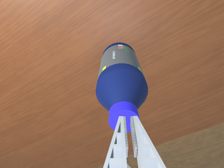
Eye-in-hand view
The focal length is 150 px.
Of the spot at pixel (137,37) and the bottle at (120,83), which sits deeper in the scene? Answer: spot at pixel (137,37)
Checking: how far is the spot at pixel (122,2) from my camera right now? I need it in inches. Answer: 9.5
How far are the spot at pixel (123,87) and the spot at pixel (46,38) from each other? I need it in inches. Answer: 7.6
For this image, is the camera closer to the spot at pixel (85,117) or not, when compared with the spot at pixel (46,38)? Answer: No.
which one closer to camera, the spot at pixel (57,67) or the spot at pixel (123,87)? Answer: spot at pixel (123,87)
